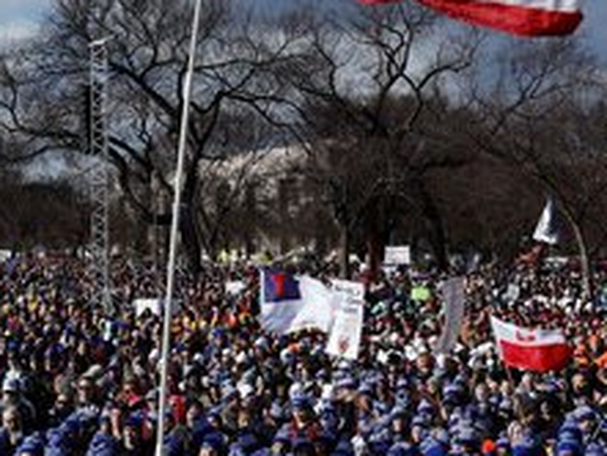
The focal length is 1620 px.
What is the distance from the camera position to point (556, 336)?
66.8 feet

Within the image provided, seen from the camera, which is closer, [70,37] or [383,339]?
[383,339]

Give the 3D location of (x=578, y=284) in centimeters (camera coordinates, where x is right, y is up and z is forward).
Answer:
(923, -190, 5728)

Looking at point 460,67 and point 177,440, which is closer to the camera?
point 177,440

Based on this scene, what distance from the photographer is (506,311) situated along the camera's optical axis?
3429cm

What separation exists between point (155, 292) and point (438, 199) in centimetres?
3065

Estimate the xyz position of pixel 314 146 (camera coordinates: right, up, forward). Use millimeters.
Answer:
(369, 2888, 58349)

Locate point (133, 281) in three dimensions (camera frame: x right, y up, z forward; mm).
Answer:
(-4960, -1577, 47350)

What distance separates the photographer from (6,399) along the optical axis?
1531 centimetres

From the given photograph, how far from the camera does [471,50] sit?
5965 centimetres

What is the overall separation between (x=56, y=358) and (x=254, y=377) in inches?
188

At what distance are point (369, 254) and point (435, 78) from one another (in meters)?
7.55

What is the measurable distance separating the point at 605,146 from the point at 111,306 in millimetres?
29886

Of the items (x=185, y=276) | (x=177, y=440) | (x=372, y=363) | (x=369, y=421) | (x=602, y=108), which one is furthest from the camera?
(x=602, y=108)

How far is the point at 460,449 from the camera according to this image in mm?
12386

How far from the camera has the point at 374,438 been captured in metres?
13.8

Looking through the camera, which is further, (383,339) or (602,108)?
(602,108)

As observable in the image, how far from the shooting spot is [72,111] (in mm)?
51734

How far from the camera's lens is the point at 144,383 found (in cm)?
1848

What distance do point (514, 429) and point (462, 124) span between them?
152ft

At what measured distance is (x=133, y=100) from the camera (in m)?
53.3

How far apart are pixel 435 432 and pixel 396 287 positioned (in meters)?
30.5

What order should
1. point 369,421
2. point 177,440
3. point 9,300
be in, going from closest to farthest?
point 177,440, point 369,421, point 9,300
